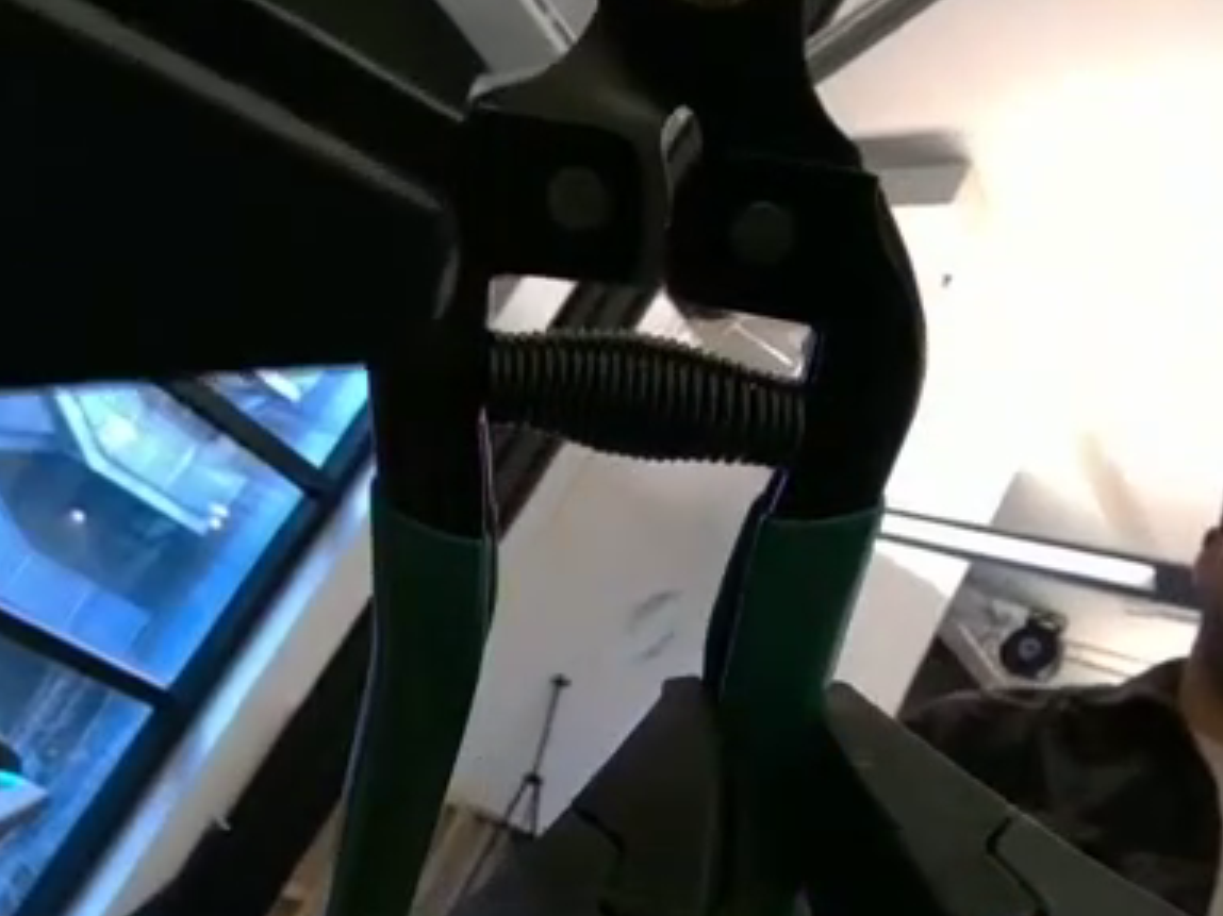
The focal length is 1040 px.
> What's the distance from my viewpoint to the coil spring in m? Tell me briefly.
Roughly 0.096m.
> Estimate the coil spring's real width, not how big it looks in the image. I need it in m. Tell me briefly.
Probably around 0.011m.
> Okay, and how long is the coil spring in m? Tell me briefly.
0.028m or so.
